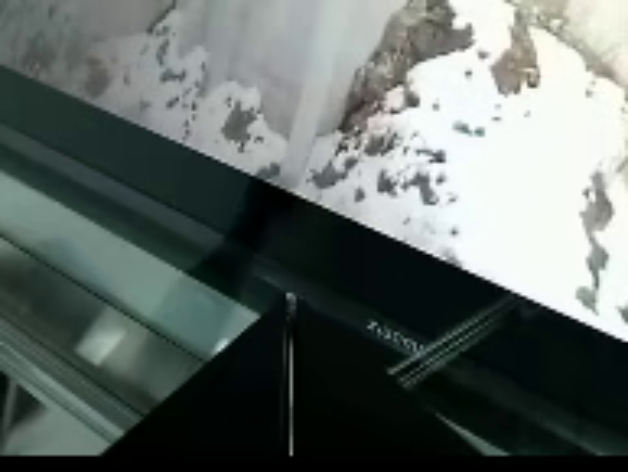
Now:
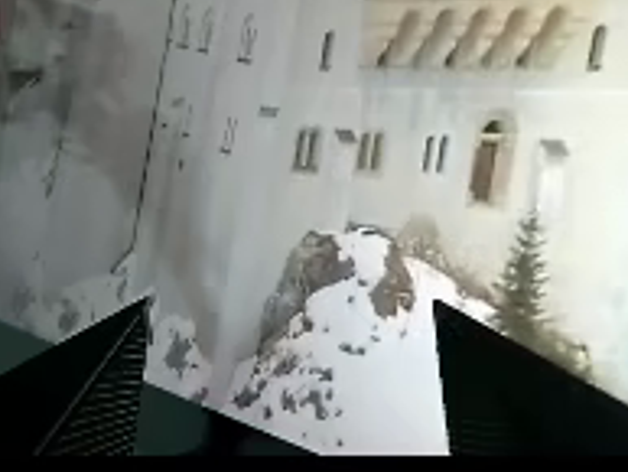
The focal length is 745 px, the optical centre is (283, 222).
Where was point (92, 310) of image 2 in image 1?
[126, 74]
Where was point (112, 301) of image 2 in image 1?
[150, 63]
